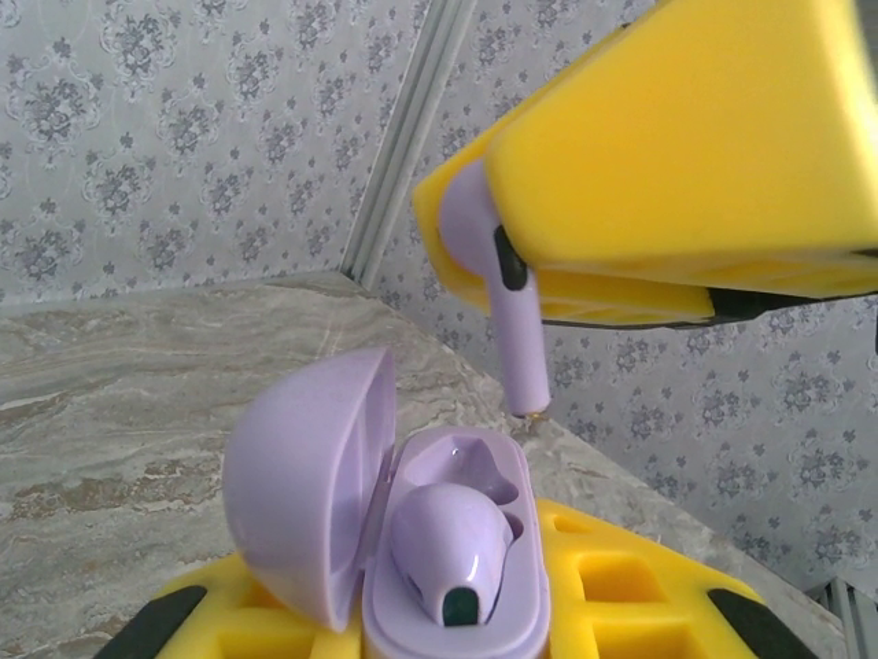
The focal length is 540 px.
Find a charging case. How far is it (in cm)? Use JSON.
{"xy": [511, 604], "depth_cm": 5.6}
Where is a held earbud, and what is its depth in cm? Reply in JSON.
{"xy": [517, 337], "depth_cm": 6.1}
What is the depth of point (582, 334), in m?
0.683
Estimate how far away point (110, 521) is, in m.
0.322
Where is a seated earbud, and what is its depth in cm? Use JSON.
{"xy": [446, 540], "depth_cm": 5.7}
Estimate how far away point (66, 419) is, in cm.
37.3
